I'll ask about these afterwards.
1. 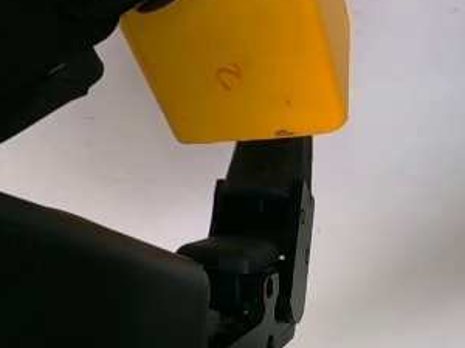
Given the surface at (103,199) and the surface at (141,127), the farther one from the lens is the surface at (103,199).
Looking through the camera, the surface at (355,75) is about 26.6 cm away.
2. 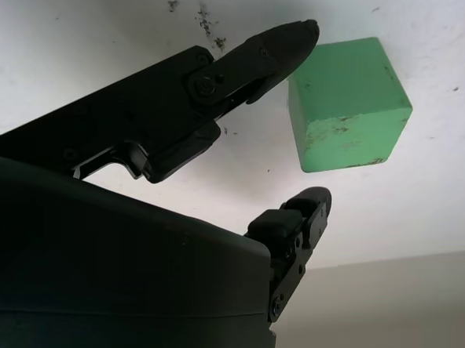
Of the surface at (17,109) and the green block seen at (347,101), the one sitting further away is the surface at (17,109).
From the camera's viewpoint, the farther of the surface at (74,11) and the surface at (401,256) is the surface at (401,256).
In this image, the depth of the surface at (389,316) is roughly 63.0 cm.
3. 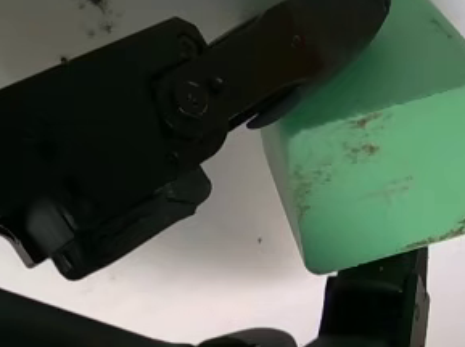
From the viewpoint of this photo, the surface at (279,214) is 25.2 cm away.
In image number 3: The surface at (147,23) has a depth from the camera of 16.1 cm.
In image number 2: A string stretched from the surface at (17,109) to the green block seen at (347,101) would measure 18.7 cm.
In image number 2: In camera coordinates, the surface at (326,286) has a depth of 65.7 cm.
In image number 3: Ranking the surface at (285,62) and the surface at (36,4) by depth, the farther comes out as the surface at (36,4).
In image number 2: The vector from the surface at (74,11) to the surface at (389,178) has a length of 29.4 cm.
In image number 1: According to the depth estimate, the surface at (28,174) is 36.1 cm from the camera.
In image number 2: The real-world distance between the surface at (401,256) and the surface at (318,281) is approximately 17.8 cm.
